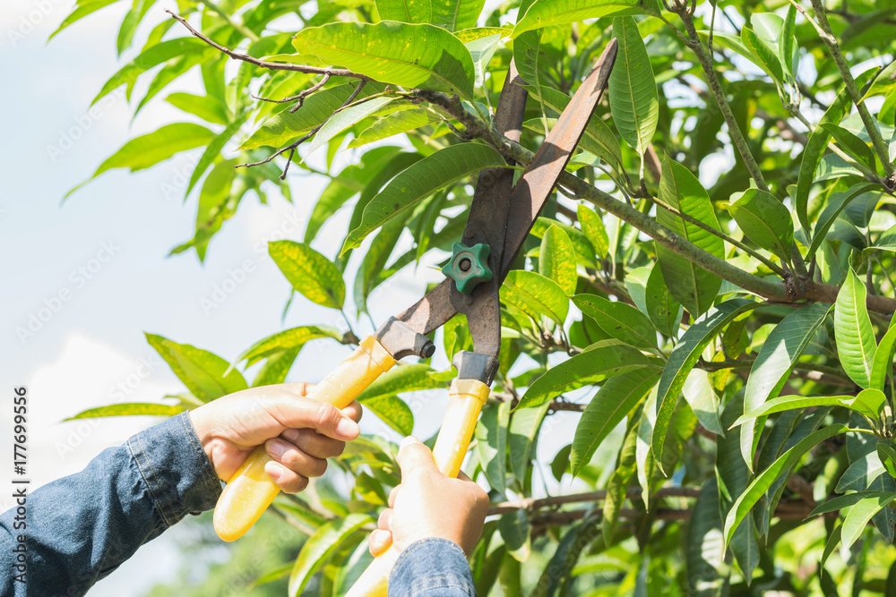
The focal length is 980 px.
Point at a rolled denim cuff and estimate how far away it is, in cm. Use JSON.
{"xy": [176, 468], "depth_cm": 74.7}
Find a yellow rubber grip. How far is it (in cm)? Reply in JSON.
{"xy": [252, 470], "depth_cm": 71.2}
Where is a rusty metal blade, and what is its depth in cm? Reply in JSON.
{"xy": [491, 225], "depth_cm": 70.2}
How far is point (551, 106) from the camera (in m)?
0.703
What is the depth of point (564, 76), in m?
1.002
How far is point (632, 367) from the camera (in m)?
0.746
